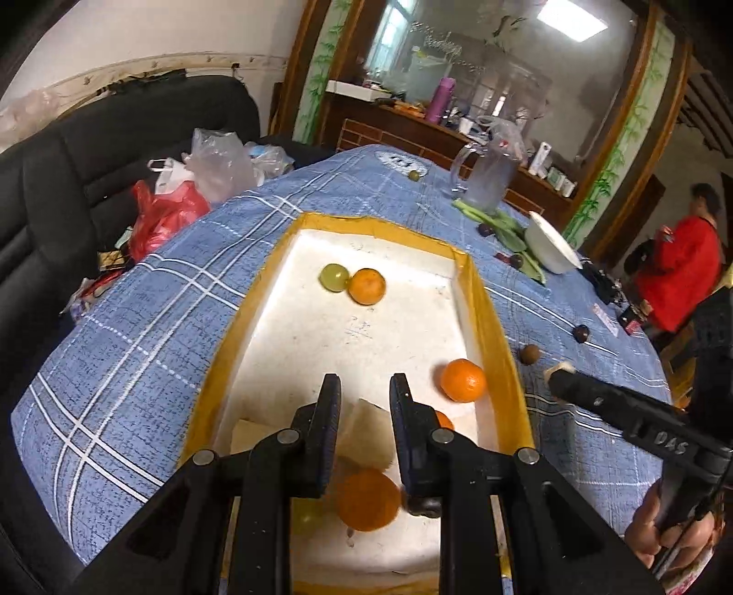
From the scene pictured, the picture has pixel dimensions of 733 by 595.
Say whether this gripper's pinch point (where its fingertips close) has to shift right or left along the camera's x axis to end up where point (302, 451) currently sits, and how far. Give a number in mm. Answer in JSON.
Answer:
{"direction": "left", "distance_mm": 19}

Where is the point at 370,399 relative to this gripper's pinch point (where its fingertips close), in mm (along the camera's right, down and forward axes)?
(4, 29, 60)

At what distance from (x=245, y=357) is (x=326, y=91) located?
131.8cm

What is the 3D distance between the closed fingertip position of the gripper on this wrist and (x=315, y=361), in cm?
7.7

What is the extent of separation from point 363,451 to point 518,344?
228mm

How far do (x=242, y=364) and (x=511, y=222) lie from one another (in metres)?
0.548

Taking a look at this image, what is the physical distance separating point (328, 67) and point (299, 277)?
142.0cm

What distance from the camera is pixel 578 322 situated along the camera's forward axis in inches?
14.45

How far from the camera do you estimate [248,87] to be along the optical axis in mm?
1031

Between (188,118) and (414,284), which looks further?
(188,118)

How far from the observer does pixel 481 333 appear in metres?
0.235

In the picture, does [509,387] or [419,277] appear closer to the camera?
[509,387]

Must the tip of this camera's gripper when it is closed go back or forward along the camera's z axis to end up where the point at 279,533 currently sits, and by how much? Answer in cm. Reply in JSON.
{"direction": "back", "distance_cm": 8.6}

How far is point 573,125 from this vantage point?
2.770 feet

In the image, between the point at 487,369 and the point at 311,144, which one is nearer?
the point at 487,369

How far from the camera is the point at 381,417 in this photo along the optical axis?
0.149 m

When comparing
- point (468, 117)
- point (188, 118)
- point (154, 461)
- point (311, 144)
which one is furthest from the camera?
point (311, 144)

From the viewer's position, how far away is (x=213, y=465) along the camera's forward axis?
0.203ft

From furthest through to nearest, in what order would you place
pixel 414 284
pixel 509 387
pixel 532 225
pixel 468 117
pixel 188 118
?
pixel 468 117
pixel 188 118
pixel 532 225
pixel 414 284
pixel 509 387

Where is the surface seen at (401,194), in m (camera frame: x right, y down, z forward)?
(0.062, -0.194, 0.450)

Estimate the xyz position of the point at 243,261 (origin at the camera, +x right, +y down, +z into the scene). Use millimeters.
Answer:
(-108, -42, 233)

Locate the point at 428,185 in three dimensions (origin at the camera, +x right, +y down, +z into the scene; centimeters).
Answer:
(13.0, -25.5, 53.4)

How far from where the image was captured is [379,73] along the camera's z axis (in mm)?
1048

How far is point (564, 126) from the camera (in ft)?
2.833

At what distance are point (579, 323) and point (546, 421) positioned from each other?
24.7 cm

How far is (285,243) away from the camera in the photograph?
0.791 ft

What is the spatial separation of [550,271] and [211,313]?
55.1 cm
